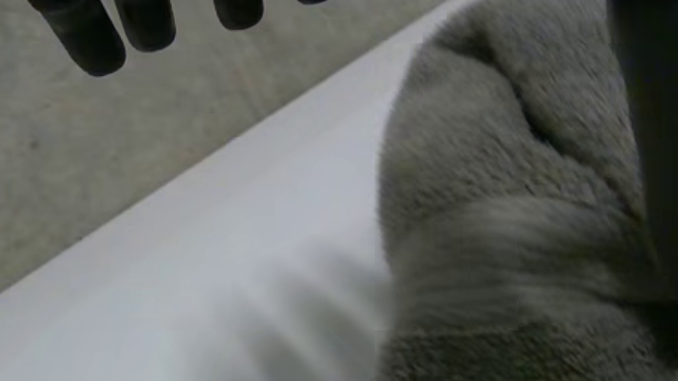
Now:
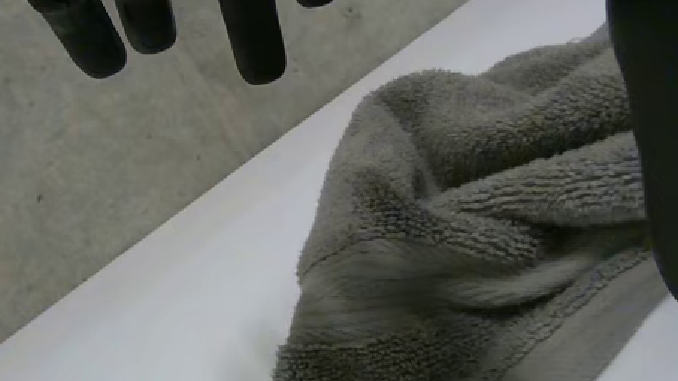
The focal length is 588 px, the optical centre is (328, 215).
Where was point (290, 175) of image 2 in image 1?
[321, 132]
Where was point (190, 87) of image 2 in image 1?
[207, 31]
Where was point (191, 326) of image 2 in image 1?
[215, 295]
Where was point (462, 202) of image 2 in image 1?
moved
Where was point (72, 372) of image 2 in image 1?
[68, 342]
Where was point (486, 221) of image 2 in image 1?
moved
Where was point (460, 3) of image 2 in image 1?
out of view
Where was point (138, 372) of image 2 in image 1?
[150, 347]
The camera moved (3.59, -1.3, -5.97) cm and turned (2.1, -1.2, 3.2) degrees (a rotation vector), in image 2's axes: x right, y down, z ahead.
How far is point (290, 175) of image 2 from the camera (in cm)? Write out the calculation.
Same point in image 1: (321, 132)
Lens distortion: small
Without the rotation = (321, 132) rotated by (-2.1, 1.2, -3.2) degrees = (329, 154)
Disparity in x = 329 - 290 = 39 px
Pixels from centre = 329 - 328 = 1 px
Depth = (focal length * move right - pixels from centre * move ahead) / disparity = (588 * 3.59 - 1 * (-5.97)) / 39 = (2110.92 - (-5.97)) / 39 = 2116.89 / 39 = 54.3 cm
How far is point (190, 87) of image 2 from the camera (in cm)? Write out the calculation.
Same point in image 1: (207, 31)
Lens distortion: small
Without the rotation = (207, 31) rotated by (-2.1, 1.2, -3.2) degrees = (212, 62)
Disparity in y = 62 - 87 = -25 px
Pixels from centre = 62 - 215 = -153 px
Depth = (focal length * move down - pixels from centre * move ahead) / disparity = (588 * (-1.3) - (-153) * (-5.97)) / (-25) = (-764.4 - 913.41) / (-25) = -1677.81 / (-25) = 67.1 cm
